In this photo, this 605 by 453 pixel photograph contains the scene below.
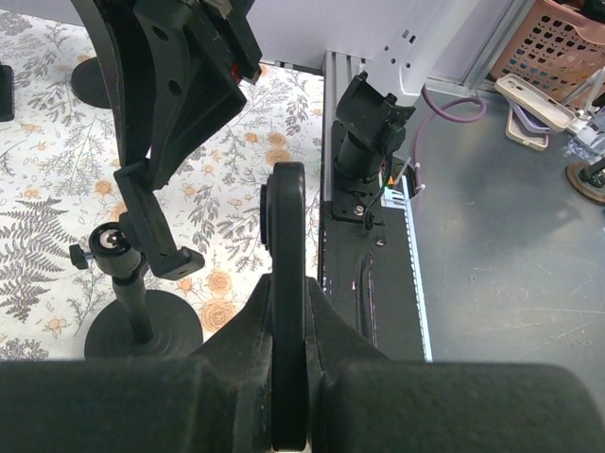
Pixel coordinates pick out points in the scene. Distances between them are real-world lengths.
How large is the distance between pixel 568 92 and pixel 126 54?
886 mm

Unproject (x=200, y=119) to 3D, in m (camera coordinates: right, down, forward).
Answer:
(-0.063, -0.066, 0.250)

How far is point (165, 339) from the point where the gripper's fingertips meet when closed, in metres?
0.303

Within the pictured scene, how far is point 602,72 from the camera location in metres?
0.747

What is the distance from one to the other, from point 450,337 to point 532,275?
0.181 meters

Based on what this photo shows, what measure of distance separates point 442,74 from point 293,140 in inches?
15.71

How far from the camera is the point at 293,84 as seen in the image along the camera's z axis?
0.718 m

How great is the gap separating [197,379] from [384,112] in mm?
477

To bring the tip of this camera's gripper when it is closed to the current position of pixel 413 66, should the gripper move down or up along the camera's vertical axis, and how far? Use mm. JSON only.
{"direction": "up", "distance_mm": 198}

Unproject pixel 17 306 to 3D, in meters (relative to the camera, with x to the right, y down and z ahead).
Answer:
(-0.290, 0.081, 0.405)

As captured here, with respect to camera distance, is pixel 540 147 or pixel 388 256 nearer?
pixel 388 256

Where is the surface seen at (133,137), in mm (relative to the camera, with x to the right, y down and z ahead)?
(-101, -54, 243)

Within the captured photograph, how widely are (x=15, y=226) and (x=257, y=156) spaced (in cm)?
31.5

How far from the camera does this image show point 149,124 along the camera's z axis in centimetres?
24.6

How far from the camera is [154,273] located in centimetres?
23.8

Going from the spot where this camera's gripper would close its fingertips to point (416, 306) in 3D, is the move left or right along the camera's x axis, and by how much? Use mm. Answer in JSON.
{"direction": "right", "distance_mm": 143}

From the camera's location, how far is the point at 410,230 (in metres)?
0.568

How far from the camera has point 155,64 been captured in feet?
0.639

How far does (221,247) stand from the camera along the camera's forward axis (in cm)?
49.5

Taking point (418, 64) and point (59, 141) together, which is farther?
point (59, 141)

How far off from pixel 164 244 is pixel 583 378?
520 mm

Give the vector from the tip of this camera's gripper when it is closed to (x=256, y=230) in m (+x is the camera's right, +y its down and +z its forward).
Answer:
(-0.055, -0.015, 0.371)

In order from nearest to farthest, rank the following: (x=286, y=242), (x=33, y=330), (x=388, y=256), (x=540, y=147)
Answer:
(x=286, y=242), (x=33, y=330), (x=388, y=256), (x=540, y=147)

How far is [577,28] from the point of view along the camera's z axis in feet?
2.391

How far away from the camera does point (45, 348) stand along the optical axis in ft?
1.273

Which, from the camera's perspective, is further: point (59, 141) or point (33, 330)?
point (59, 141)

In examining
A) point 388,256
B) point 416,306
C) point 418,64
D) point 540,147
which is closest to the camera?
point 418,64
